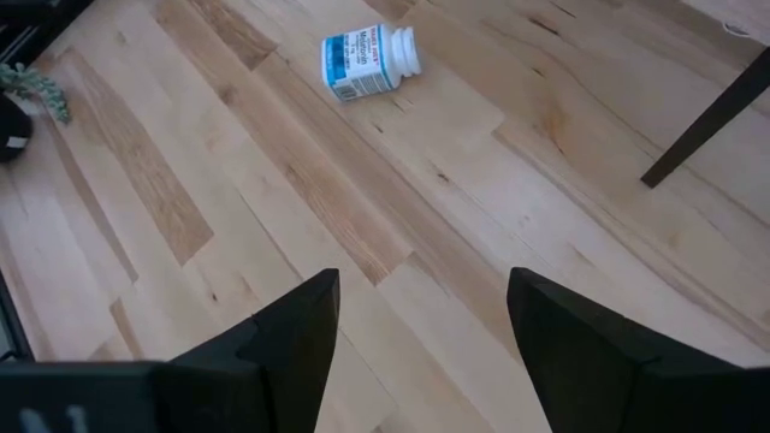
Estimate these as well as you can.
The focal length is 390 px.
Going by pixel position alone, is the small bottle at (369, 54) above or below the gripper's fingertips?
above
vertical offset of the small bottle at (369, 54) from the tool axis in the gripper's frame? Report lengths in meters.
up: 0.071 m
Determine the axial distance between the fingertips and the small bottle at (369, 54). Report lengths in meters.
0.261 m
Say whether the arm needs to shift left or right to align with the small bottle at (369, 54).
left
